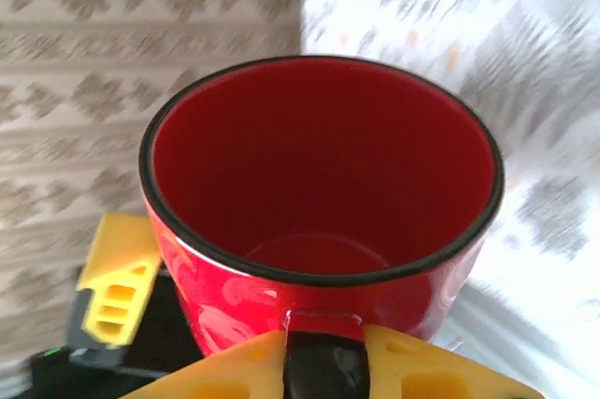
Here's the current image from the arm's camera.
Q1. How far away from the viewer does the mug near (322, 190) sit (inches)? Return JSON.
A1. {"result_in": 6.7}

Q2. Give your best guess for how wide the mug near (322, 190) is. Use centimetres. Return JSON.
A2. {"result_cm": 8.0}

